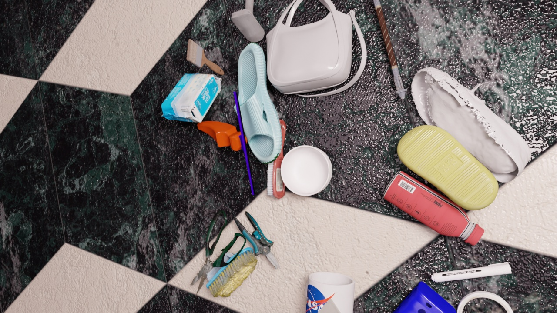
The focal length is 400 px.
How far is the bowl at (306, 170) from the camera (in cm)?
83.0
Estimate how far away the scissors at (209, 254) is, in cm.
91.5
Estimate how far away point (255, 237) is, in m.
0.874
